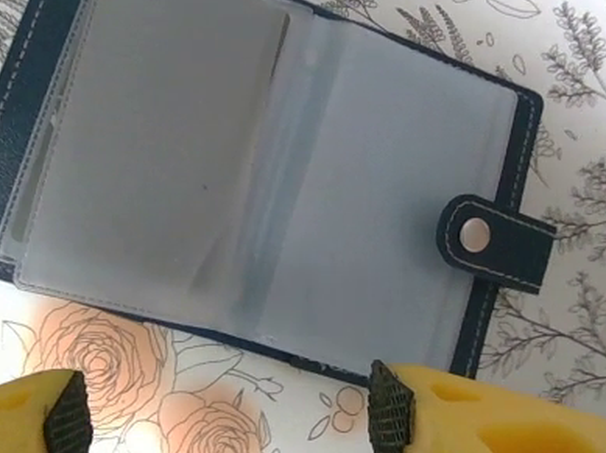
Operator: Is the offset between the open holder at (251, 201) and the gripper's pointing line at most 3 cm?
a. Yes b. No
Robot: a
Operator: Would the fingertips move past the open holder at (251, 201) with the gripper advancing 4 cm?
a. Yes b. No
Robot: b
